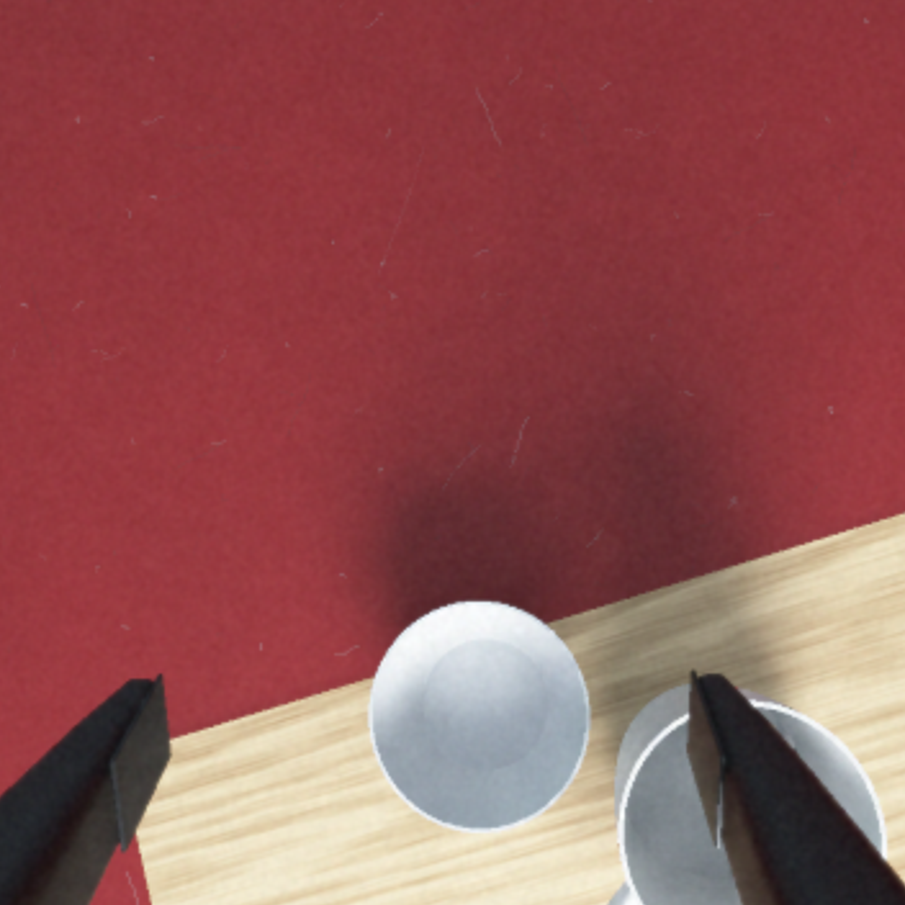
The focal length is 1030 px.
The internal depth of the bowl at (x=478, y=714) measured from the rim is 3.7 cm.
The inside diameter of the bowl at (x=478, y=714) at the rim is 8.8 cm.
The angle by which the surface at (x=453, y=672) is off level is 1 deg.
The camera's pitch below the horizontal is 81 deg.
